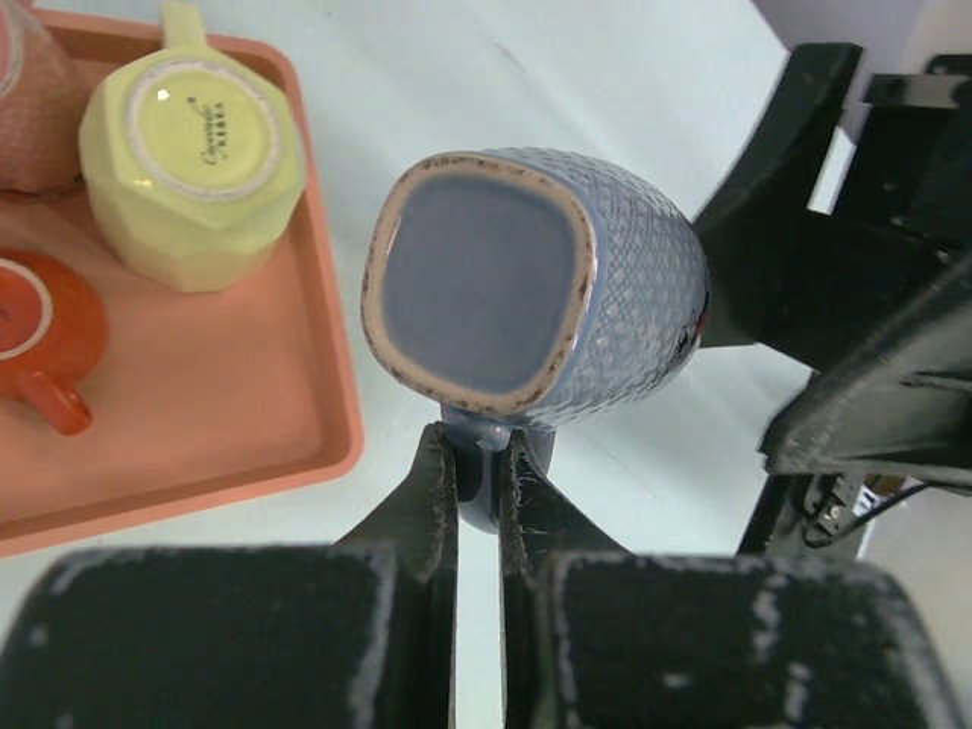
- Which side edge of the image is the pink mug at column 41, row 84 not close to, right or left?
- Right
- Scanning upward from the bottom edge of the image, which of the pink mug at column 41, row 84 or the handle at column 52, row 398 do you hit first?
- The handle
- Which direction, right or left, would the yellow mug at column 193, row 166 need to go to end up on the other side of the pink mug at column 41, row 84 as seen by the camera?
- Left
